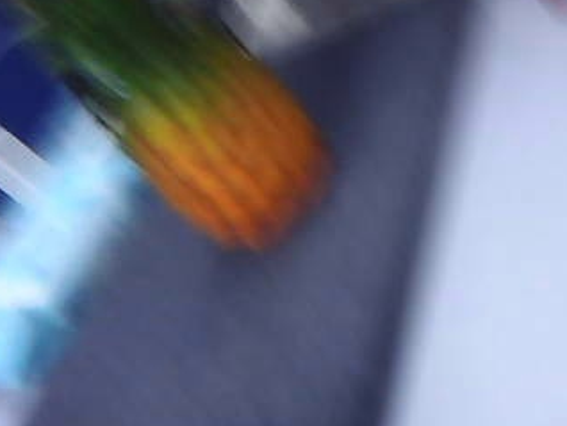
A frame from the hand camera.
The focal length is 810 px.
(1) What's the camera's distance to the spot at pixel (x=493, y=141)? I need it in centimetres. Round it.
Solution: 46 cm
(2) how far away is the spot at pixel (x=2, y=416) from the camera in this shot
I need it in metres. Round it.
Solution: 0.64 m
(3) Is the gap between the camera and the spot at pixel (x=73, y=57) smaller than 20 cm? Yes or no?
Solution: no
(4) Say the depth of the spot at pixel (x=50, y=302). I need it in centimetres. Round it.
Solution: 60 cm
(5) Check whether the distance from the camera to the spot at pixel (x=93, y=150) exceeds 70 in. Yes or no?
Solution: no
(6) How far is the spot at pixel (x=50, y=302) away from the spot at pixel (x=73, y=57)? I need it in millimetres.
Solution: 206 mm
